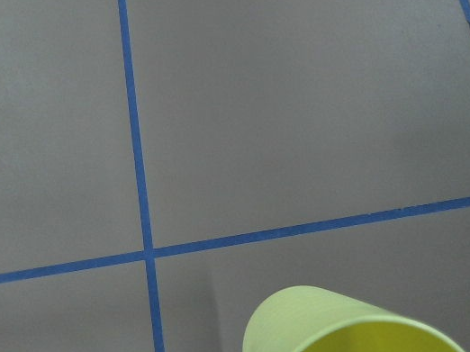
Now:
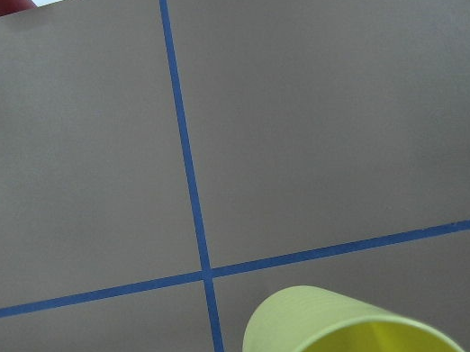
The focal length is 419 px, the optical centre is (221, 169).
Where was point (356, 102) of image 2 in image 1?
[310, 83]
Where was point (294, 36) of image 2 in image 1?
[252, 14]
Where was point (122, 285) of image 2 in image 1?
[60, 263]
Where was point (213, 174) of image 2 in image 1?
[161, 151]
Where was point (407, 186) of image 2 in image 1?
[356, 171]
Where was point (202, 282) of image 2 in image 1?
[143, 262]
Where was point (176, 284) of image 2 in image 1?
[117, 264]
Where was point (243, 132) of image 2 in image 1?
[194, 110]
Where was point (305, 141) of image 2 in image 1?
[257, 122]
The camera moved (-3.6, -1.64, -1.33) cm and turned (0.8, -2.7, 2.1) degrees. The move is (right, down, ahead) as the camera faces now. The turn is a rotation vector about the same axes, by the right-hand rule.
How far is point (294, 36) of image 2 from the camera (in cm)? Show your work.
In image 1: (252, 14)
Lens distortion: small
With the camera's turn undone = (252, 14) rotated by (-0.8, 2.7, -2.1) degrees = (266, 19)
Shift in x = 266 - 294 = -28 px
Pixels from centre = 266 - 221 = 45 px
Depth = (focal length * move right - pixels from centre * move ahead) / shift = (419 * (-3.6) - 45 * (-1.33)) / (-28) = (-1508.4 - (-59.85)) / (-28) = -1448.55 / (-28) = 51.7 cm
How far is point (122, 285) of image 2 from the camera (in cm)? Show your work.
In image 1: (60, 263)
Lens distortion: small
With the camera's turn undone = (60, 263) rotated by (-0.8, 2.7, -2.1) degrees = (85, 273)
Shift in x = 85 - 122 = -37 px
Pixels from centre = 85 - 221 = -136 px
Depth = (focal length * move right - pixels from centre * move ahead) / shift = (419 * (-3.6) - (-136) * (-1.33)) / (-37) = (-1508.4 - 180.88) / (-37) = -1689.28 / (-37) = 45.7 cm
